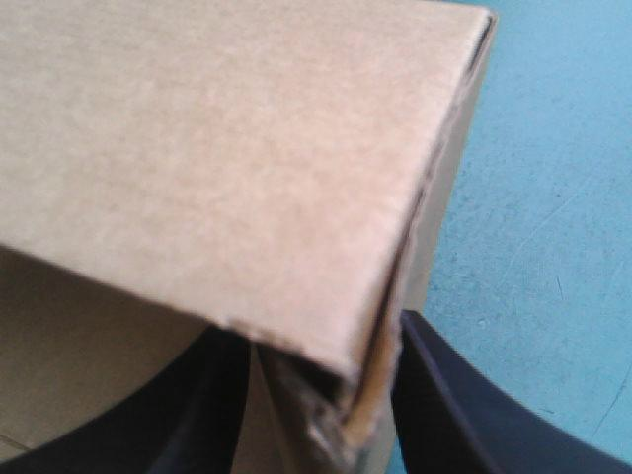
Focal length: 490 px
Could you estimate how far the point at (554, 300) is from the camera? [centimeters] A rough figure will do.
26 centimeters
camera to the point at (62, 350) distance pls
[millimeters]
260 millimeters
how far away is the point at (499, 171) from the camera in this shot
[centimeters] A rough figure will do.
30 centimeters
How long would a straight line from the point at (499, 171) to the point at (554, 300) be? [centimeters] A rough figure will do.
8 centimeters
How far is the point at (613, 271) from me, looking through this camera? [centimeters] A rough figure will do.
26 centimeters
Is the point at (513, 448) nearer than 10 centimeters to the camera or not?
Yes
